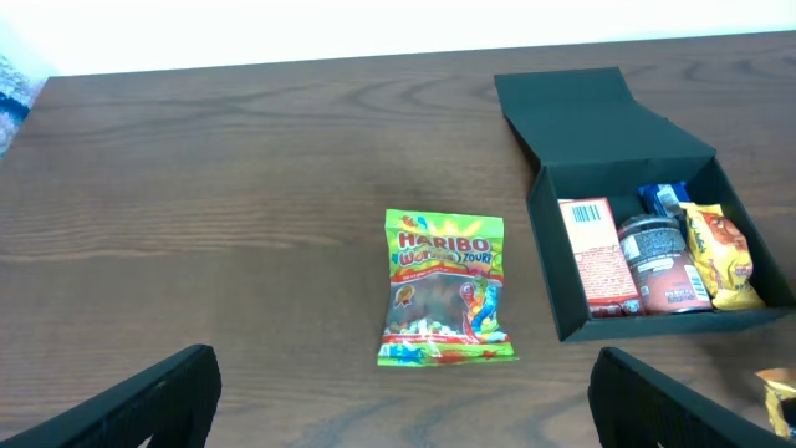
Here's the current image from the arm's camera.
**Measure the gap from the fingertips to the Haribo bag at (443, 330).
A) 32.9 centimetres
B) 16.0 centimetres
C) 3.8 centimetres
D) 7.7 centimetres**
A

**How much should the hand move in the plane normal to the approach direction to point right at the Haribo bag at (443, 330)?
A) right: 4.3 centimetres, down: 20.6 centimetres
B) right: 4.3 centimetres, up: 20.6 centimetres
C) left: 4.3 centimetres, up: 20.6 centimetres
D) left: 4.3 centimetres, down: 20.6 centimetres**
A

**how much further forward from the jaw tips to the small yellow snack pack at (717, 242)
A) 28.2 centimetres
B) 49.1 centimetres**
A

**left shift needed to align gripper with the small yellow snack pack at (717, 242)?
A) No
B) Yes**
A

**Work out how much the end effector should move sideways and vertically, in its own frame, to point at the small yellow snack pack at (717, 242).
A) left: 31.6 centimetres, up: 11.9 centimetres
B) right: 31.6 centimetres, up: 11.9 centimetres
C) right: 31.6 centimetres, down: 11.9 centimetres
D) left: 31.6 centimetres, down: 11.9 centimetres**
C

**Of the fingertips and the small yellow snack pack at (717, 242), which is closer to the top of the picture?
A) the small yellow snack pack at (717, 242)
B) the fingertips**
A

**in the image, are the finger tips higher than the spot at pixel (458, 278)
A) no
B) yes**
A

